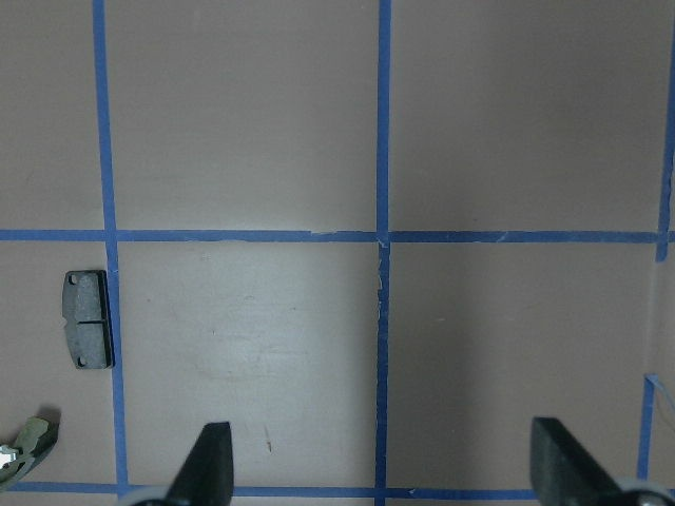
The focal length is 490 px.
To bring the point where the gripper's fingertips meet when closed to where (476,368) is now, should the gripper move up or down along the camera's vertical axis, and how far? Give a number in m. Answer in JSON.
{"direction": "down", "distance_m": 0.045}

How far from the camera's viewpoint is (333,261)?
1.417ft

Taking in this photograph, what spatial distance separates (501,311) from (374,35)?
26.2 centimetres

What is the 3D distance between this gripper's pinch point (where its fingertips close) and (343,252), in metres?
0.277

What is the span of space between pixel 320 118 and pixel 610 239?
27.3cm

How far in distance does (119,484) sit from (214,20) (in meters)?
0.428

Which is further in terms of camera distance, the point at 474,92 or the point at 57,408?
the point at 57,408

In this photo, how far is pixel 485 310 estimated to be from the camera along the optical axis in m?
0.435

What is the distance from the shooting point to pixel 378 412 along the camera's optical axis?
1.466 ft

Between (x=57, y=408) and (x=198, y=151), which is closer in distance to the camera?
(x=198, y=151)

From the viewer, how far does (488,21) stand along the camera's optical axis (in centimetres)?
40.7

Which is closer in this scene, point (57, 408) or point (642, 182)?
point (642, 182)

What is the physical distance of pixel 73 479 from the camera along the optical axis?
1.506 feet

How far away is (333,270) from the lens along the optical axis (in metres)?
0.433

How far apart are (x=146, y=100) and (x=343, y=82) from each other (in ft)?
0.556

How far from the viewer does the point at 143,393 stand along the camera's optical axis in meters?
0.449

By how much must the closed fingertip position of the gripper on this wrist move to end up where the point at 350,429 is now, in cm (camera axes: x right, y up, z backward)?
(-0.3, -10.3, -28.9)

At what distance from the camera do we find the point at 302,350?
1.448 feet

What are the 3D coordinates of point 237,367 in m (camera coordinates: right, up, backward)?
(-0.093, -0.102, -0.444)

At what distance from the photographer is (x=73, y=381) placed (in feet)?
1.470

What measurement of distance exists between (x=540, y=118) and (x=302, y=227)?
0.223 metres

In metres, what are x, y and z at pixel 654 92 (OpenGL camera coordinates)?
(0.265, 0.138, -0.411)

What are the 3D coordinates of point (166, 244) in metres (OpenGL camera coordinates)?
(-0.154, 0.010, -0.433)

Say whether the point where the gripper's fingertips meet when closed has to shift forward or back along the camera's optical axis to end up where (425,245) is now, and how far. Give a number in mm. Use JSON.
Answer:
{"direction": "forward", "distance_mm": 269}

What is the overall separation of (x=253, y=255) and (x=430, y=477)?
261 mm
